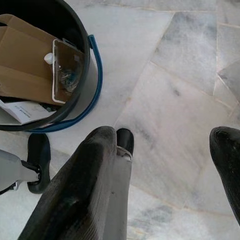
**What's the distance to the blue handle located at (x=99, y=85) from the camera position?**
about 50.3 cm

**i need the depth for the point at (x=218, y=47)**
about 63.3 cm

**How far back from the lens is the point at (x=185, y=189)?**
about 63.4 cm

